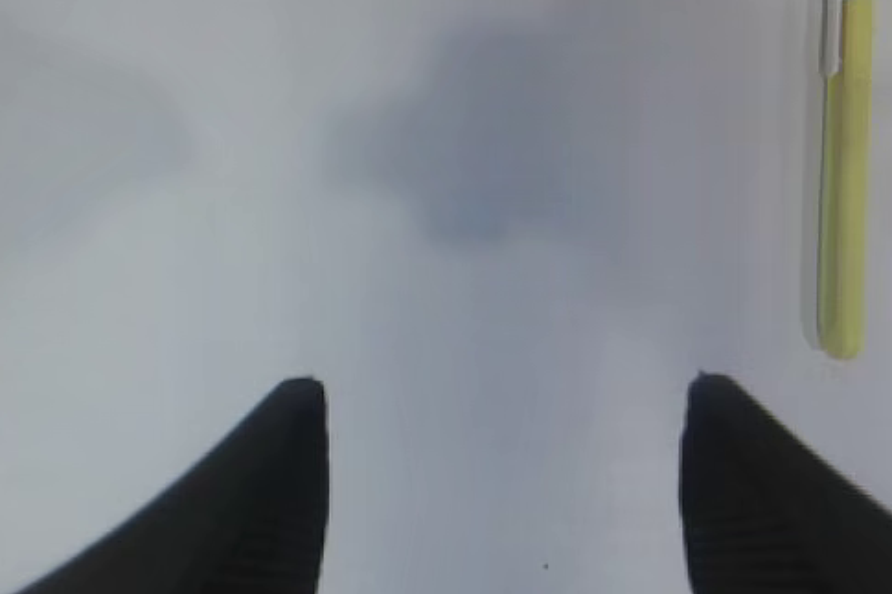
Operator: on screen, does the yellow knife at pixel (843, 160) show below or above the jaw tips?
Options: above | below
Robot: above
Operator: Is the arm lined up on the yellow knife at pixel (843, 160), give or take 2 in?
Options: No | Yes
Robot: No
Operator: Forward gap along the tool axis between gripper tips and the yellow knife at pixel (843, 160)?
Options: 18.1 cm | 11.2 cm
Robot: 18.1 cm
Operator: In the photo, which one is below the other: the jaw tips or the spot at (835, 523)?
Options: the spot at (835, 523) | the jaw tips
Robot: the spot at (835, 523)
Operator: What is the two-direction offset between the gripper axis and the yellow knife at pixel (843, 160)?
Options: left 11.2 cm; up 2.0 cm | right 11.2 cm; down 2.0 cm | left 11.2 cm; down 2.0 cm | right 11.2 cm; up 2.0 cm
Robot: right 11.2 cm; down 2.0 cm
